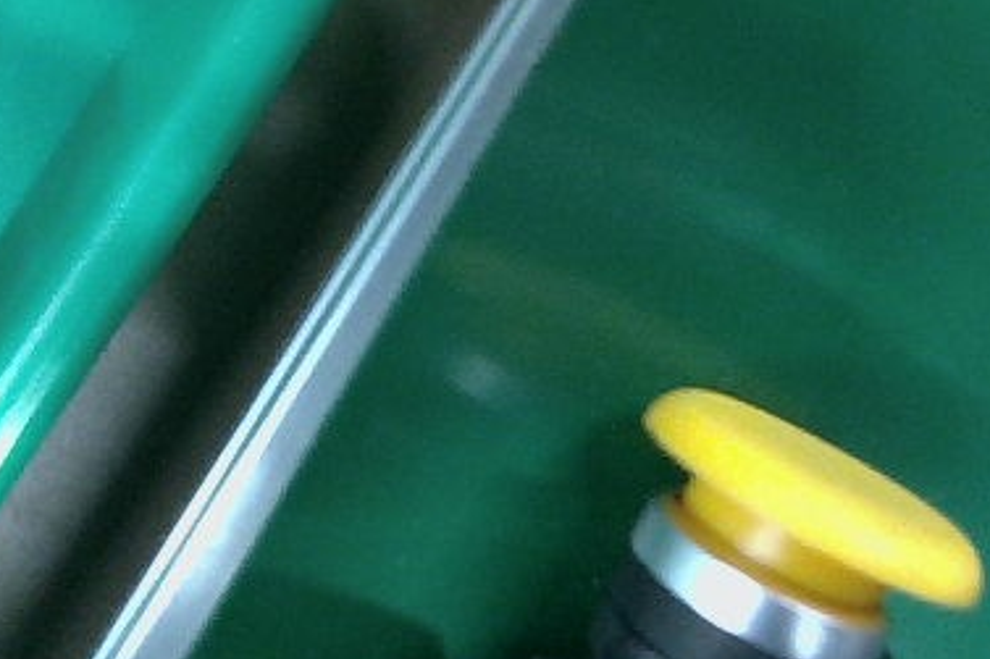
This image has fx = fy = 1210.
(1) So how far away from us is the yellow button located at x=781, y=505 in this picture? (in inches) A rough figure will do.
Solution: about 5 inches
